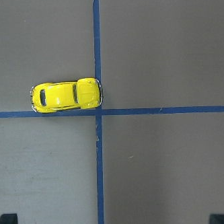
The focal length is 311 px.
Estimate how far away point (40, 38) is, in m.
0.51
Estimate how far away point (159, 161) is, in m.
0.51
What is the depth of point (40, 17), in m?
0.51
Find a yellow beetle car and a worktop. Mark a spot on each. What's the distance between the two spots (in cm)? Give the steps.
Yellow beetle car: pixel (67, 96), depth ≈ 46.8 cm
Worktop: pixel (172, 35), depth ≈ 50.6 cm
Gap in the image plane ≈ 19.7 cm
Depth gap = 50.6 - 46.8 = 3.8 cm
Total distance = √(gap in the image plane² + depth gap²) = √(19.7² + 3.8²) = 20.1 cm
